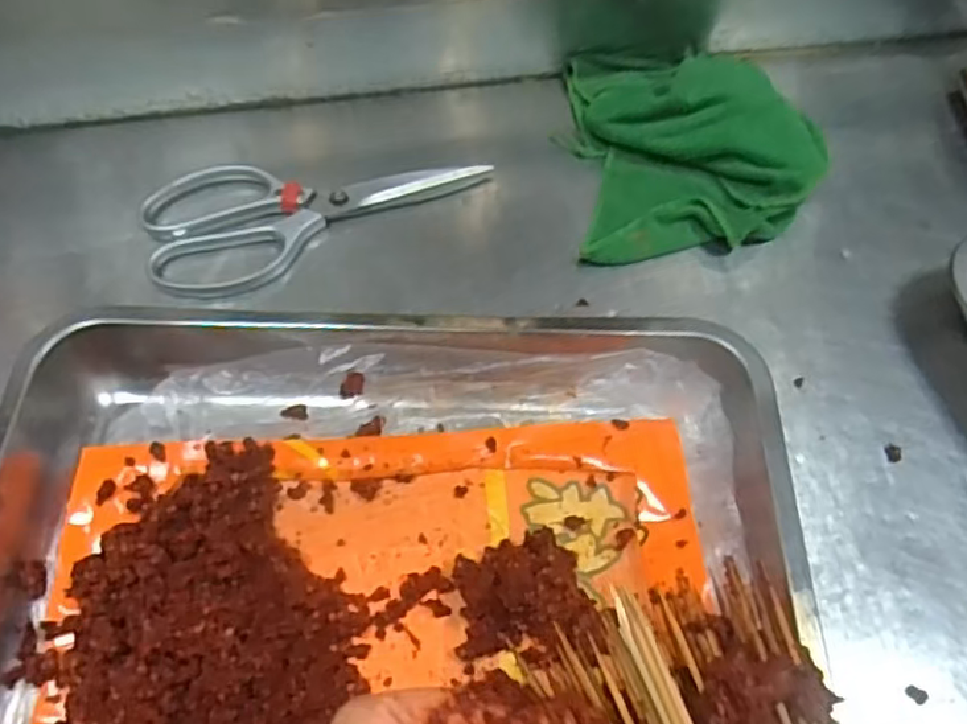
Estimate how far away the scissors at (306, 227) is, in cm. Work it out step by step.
Edge pixels: (143, 223), (491, 178)
Physical size parallel to the image plane ≈ 22.6 cm
Size in the image = √((491 − 143)² + (223 − 178)²) = 351 px
Focal length ≈ 810 px
Depth = focal length × physical size / size in the image = 810 × 22.6 / 351 = 52.2 cm
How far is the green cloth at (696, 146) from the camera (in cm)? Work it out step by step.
Edge pixels: (570, 148), (827, 149)
Physical size parallel to the image plane ≈ 17.4 cm
Size in the image = √((827 − 570)² + (149 − 148)²) = 257 px
Depth = focal length × physical size / size in the image = 810 × 17.4 / 257 = 54.8 cm
